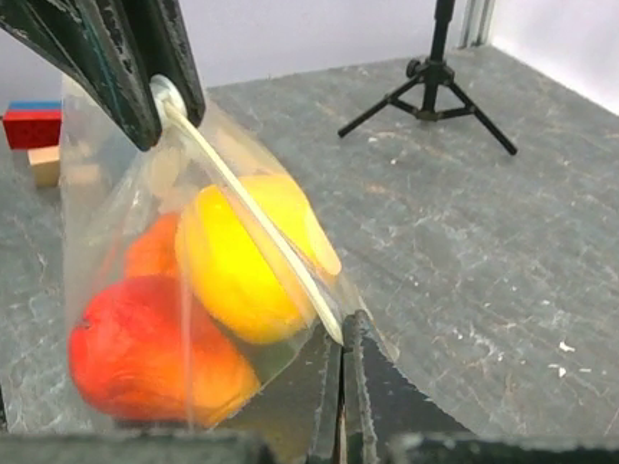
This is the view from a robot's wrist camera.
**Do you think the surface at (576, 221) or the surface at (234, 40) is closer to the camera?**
That's the surface at (576, 221).

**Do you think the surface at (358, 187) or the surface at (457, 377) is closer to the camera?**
That's the surface at (457, 377).

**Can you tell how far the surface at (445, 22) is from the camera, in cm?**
The surface at (445, 22) sits about 62.6 cm away.

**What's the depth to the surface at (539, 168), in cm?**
Somewhere near 62.5 cm.

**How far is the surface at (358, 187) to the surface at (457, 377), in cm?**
roughly 23.3 cm

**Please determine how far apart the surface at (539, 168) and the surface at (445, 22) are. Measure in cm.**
Somewhere around 17.7 cm.

